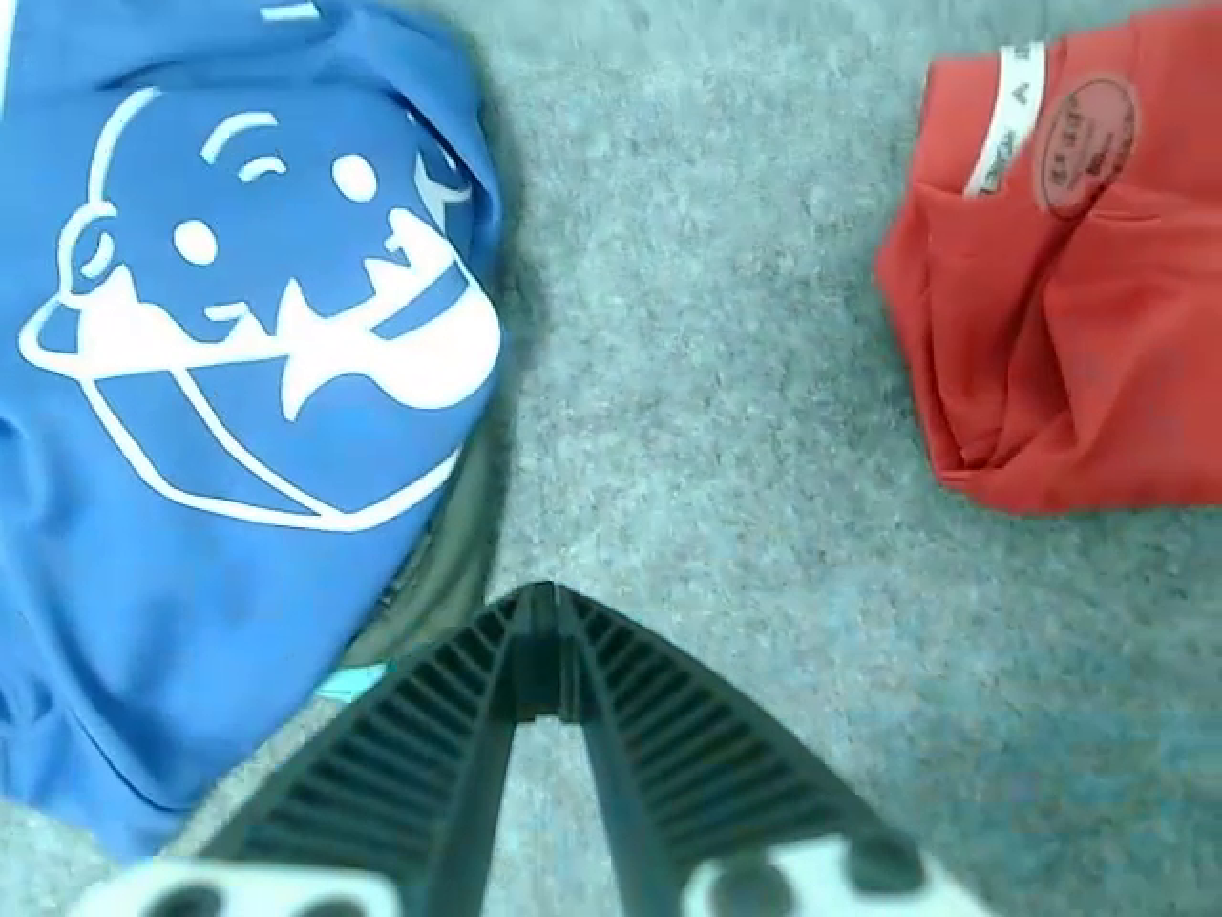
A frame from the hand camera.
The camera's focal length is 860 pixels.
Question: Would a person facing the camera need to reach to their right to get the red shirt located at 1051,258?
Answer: no

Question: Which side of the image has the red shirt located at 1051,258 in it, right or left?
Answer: right

